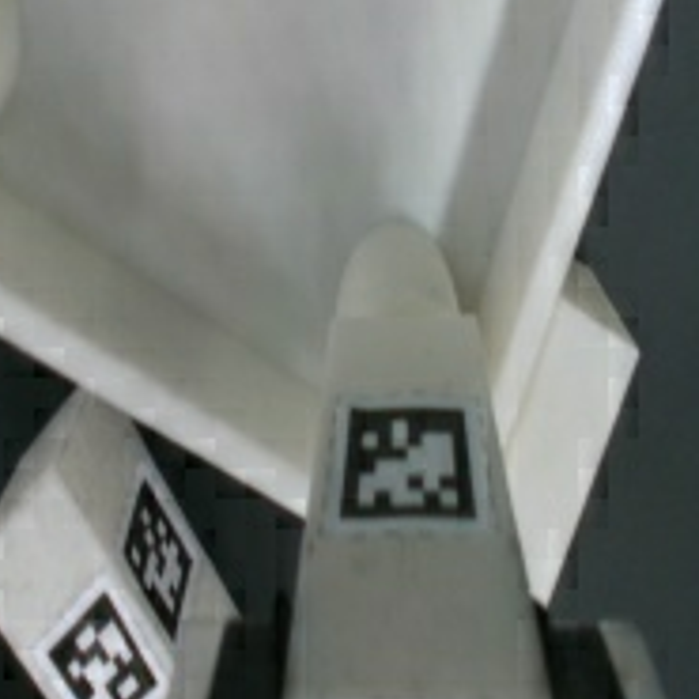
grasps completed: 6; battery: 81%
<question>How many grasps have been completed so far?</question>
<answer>6 grasps have been completed so far.</answer>
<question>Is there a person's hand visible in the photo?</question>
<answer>No, there is no person's hand in view.</answer>
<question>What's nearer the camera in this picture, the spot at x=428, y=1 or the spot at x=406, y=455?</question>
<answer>the spot at x=406, y=455</answer>
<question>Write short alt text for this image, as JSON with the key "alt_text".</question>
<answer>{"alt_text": "Close-up of pale gripper fingers with black-and-white coded markers against a white, raised-edge object on a dark background"}</answer>
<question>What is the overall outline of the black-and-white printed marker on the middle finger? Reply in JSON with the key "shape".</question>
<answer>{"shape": "square"}</answer>
